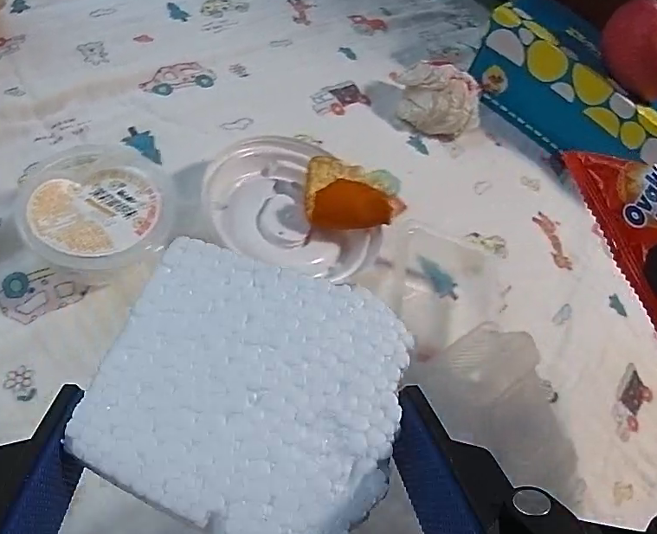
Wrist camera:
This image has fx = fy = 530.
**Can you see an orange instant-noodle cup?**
no

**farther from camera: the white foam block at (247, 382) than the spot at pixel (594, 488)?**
no

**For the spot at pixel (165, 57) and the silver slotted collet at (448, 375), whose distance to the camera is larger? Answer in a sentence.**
I don't see the silver slotted collet anywhere in the frame.

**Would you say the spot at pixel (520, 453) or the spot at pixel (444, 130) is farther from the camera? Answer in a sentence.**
My answer is the spot at pixel (444, 130).

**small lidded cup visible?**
yes

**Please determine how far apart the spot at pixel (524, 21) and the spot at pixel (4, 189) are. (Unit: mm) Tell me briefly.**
About 402 mm apart.

